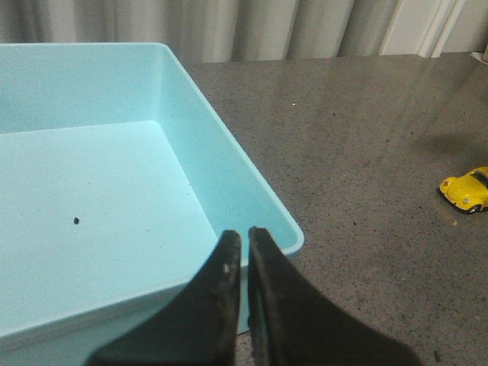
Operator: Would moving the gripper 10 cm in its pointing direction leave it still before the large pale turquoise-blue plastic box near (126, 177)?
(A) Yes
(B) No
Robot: A
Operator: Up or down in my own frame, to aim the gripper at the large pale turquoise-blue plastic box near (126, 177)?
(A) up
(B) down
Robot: B
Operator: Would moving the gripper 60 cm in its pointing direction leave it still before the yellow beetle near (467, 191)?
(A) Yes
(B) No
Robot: B
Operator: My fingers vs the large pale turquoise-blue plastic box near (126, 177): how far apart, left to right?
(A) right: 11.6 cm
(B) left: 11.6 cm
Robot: B
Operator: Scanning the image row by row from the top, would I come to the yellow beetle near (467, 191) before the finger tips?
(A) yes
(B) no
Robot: A
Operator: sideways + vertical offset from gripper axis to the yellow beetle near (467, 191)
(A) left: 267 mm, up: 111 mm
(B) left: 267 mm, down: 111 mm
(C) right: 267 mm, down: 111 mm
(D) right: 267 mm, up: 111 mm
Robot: C
